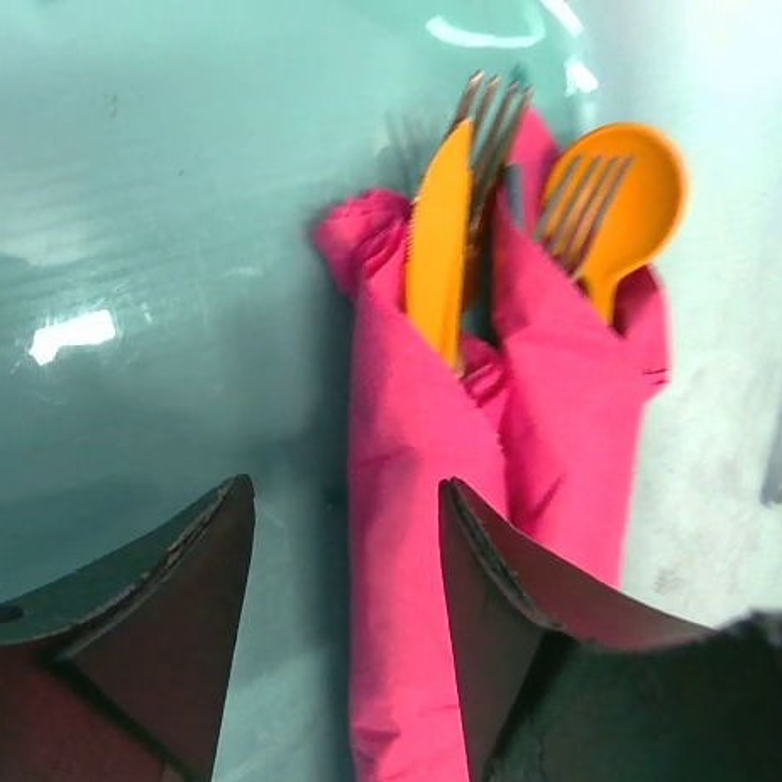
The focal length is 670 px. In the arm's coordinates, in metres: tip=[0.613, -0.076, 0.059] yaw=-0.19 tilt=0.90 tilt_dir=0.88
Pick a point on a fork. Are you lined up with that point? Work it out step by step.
Fork: pixel (571, 219)
Where the gripper would land if lowered vertically: (288, 464)
Offset right in the picture: about 0.082 m
Offset up in the picture: about 0.068 m
Picture right, in the arm's axes = (cos(yaw), sin(yaw)) = (cos(-0.19), sin(-0.19)) = (0.982, -0.189)
Picture up, in the arm's axes = (-sin(yaw), cos(yaw)) = (0.189, 0.982)
Move = offset right * picture right + offset up * picture up = 0.082 * (0.982, -0.189) + 0.068 * (0.189, 0.982) = (0.093, 0.051) m
Goal = tip + move = (0.613, -0.076) + (0.093, 0.051) = (0.706, -0.025) m
Distance to move = sqrt(0.093^2 + 0.051^2) = 0.106 m
Lined up (within 0.02 m)? 0.106 >= 0.02, so no
